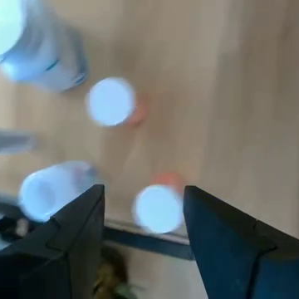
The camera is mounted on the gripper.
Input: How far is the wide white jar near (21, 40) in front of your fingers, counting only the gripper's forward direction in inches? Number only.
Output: 2.1
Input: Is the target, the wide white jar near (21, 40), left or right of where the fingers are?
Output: left
